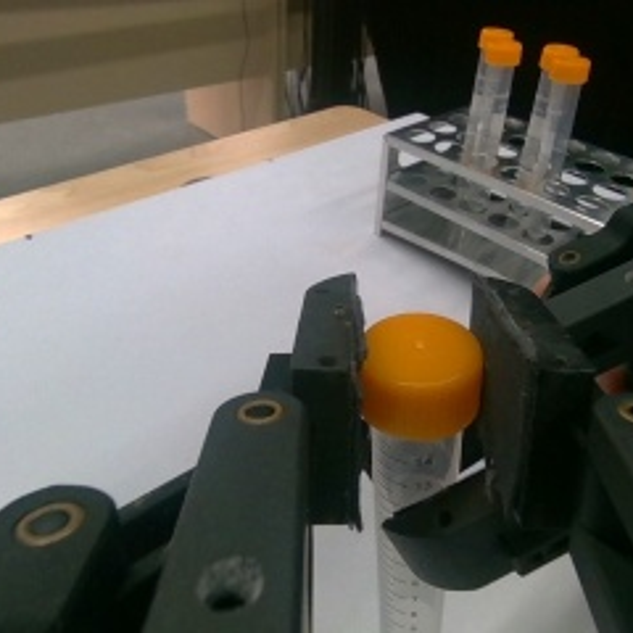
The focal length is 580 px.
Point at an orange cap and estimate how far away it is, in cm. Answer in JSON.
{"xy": [423, 365], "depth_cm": 9.1}
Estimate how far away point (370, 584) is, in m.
0.211
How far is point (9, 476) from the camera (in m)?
0.235
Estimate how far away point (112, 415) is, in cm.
26.4
